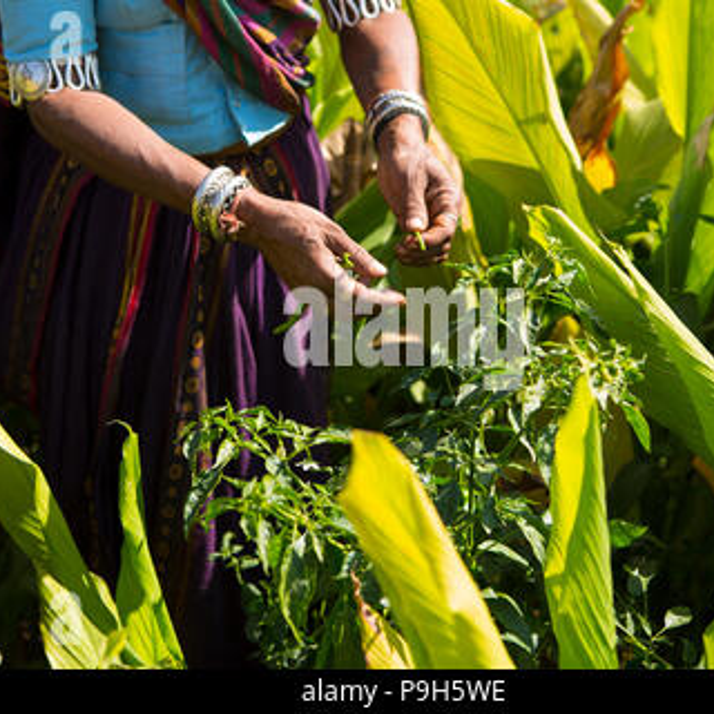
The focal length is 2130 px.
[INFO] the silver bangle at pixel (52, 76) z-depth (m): 1.98
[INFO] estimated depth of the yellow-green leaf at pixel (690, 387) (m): 1.92
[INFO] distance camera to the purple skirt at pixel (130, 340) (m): 2.12
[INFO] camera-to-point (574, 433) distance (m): 1.66
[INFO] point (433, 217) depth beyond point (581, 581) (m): 0.37
